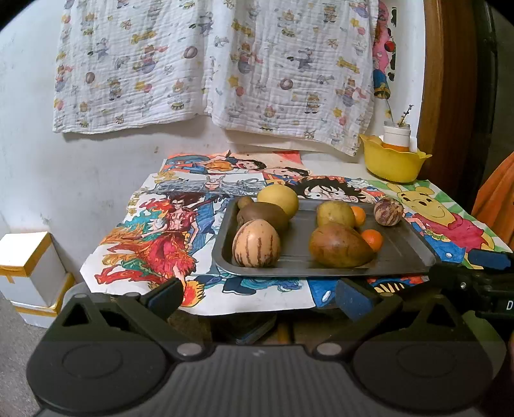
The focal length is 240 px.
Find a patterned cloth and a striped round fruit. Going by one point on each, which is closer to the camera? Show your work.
Patterned cloth: at (282, 68), depth ≈ 52.8 cm
Striped round fruit: at (256, 245), depth ≈ 24.0 cm
Compare the depths: 24.0 < 52.8
Closer: striped round fruit
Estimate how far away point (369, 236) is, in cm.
29.3
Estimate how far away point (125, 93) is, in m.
0.506
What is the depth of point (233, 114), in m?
0.540
